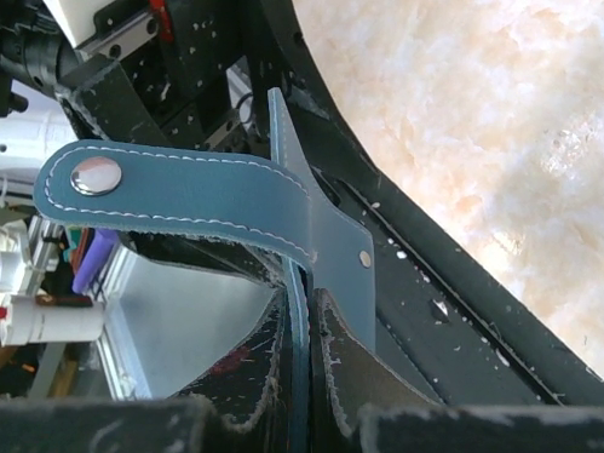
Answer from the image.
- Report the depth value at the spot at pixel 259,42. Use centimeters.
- I'd say 23.8 centimeters.
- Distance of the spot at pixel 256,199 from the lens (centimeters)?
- The depth is 11.9 centimeters.
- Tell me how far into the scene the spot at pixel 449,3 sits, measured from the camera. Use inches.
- Depth: 17.9 inches.
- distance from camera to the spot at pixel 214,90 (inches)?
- It's roughly 9.9 inches from the lens.
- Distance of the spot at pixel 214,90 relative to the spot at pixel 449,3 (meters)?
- Approximately 0.298 meters.
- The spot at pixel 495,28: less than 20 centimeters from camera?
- No.
